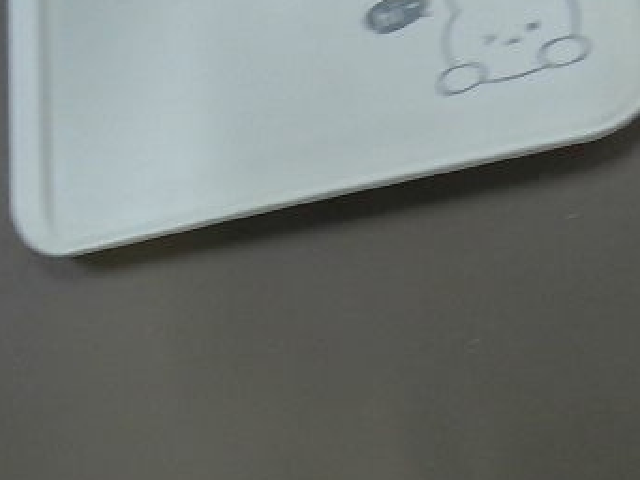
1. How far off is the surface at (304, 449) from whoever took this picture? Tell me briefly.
Roughly 351 mm from the viewpoint.
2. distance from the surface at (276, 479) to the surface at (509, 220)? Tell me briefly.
Estimated: 141 mm.
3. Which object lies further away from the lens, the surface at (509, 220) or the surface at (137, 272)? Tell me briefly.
It would be the surface at (137, 272).
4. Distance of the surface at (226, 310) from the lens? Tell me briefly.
Maybe 382 mm.
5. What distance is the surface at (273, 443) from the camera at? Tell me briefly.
The depth is 357 mm.
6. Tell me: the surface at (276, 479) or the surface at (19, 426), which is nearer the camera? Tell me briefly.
The surface at (276, 479), it seems.
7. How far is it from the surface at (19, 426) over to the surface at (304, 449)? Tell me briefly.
Around 153 mm, point to point.
